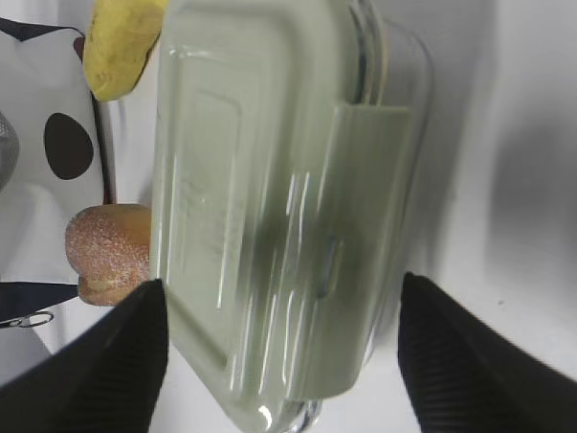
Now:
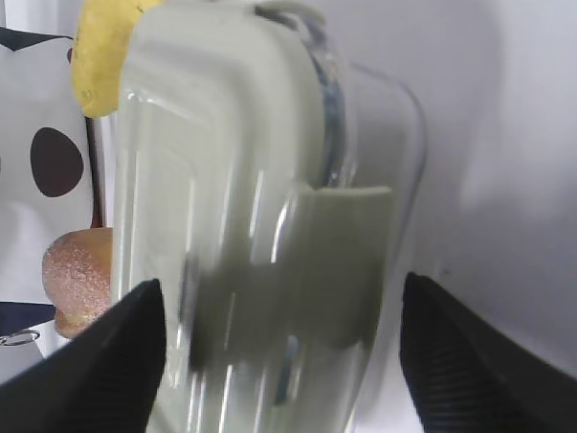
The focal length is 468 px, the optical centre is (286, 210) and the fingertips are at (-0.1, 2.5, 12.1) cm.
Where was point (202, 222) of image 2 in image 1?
[249, 152]
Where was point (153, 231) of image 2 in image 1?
[196, 172]
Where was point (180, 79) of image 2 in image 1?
[225, 28]
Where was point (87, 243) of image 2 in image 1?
[110, 213]
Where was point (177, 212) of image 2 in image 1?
[222, 149]
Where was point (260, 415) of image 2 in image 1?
[304, 310]
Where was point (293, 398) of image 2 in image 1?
[332, 290]
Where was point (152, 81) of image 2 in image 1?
[195, 36]
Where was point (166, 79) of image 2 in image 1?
[211, 32]
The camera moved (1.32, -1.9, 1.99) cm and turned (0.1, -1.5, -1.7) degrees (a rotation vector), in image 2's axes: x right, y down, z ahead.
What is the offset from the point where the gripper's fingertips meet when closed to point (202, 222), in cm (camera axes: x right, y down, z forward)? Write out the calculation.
Same point in image 1: (249, 152)
Lens distortion: small
Without the rotation = (249, 152) rotated by (-0.1, 1.5, 1.7) degrees = (263, 152)
Shift in y = 152 - 222 = -70 px
Pixels from centre = 152 - 210 = -58 px
Depth = (focal length · move down - pixels from centre · move ahead) / shift = (468 · (-1.9) - (-58) · 1.99) / (-70) = (-889.2 - (-115.42)) / (-70) = -773.78 / (-70) = 11.1 cm
Right of the camera = (x - centre x) · depth / focal length = (202 - 286) · 11.1 / 468 = -2.0 cm
Down from the camera = (y - centre y) · depth / focal length = (222 - 210) · 11.1 / 468 = 0.3 cm
From the fingertips = (right, down, depth) - fingertips = (-2.0, 0.3, 11.1) - (-0.1, 2.5, 12.1) = (-1.9, -2.2, -1.0) cm
Would the fingertips close on that exact spot? no
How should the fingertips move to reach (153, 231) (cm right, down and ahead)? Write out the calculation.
Same point in image 1: (196, 172)
Lens distortion: small
Without the rotation = (196, 172) rotated by (-0.1, 1.5, 1.7) degrees = (210, 171)
Shift in y = 171 - 231 = -60 px
Pixels from centre = 171 - 210 = -39 px
Depth = (focal length · move down - pixels from centre · move ahead) / shift = (468 · (-1.9) - (-39) · 1.99) / (-60) = (-889.2 - (-77.61)) / (-60) = -811.59 / (-60) = 13.5 cm
Right of the camera = (x - centre x) · depth / focal length = (153 - 286) · 13.5 / 468 = -3.8 cm
Down from the camera = (y - centre y) · depth / focal length = (231 - 210) · 13.5 / 468 = 0.6 cm
From the fingertips = (right, down, depth) - fingertips = (-3.8, 0.6, 13.5) - (-0.1, 2.5, 12.1) = (-3.7, -1.9, 1.4) cm
Would the fingertips close on that exact spot? no
